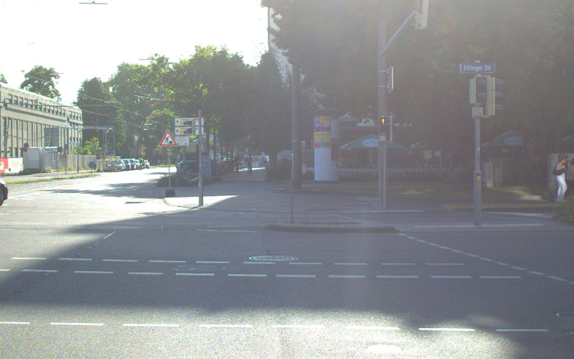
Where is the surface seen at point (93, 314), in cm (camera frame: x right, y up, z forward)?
(-198, -137, 1234)

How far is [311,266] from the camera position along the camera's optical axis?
59.2ft

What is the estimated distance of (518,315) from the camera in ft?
41.9

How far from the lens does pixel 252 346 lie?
10.4 meters

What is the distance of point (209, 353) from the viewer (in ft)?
32.5

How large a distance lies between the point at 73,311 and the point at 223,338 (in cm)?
240

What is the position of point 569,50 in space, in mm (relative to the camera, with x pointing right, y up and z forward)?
(10066, 4559, 43028)

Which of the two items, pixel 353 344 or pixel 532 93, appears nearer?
pixel 353 344

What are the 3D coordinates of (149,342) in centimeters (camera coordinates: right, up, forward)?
(-119, -141, 1051)

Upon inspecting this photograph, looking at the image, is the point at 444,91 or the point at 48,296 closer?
the point at 48,296

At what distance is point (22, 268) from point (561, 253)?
343 inches

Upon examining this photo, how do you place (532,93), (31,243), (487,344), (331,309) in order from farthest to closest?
(532,93) → (31,243) → (331,309) → (487,344)

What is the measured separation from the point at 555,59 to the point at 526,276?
27597mm

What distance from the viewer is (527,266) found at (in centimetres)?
1809

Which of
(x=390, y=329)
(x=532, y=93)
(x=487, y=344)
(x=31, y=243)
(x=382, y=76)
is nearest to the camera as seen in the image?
(x=487, y=344)

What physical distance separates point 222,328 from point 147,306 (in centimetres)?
196

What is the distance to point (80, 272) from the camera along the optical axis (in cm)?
1646

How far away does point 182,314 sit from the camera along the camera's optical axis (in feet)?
40.9

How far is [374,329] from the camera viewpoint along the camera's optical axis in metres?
11.5

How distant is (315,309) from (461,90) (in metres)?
31.5

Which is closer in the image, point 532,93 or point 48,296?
point 48,296

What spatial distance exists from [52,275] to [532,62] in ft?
98.4

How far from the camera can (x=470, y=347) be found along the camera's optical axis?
412 inches
